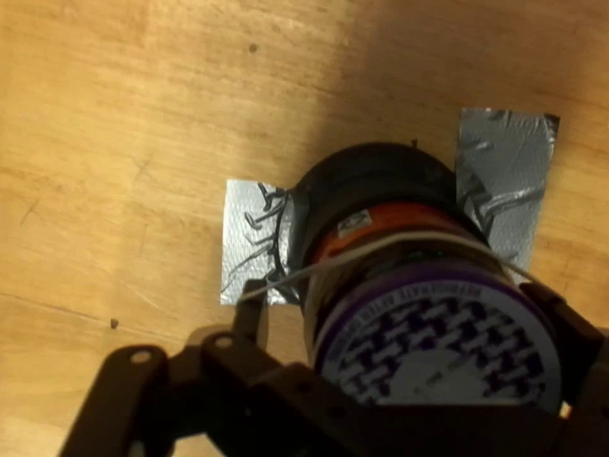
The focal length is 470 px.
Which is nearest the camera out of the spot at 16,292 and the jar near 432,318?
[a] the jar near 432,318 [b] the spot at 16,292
a

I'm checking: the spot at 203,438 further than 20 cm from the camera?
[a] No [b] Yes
b

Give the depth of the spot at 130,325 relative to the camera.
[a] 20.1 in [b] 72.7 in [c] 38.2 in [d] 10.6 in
d

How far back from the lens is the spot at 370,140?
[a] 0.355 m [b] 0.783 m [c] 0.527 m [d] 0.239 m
d

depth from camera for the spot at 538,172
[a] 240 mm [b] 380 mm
a

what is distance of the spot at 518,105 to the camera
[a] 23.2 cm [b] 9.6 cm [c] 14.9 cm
a

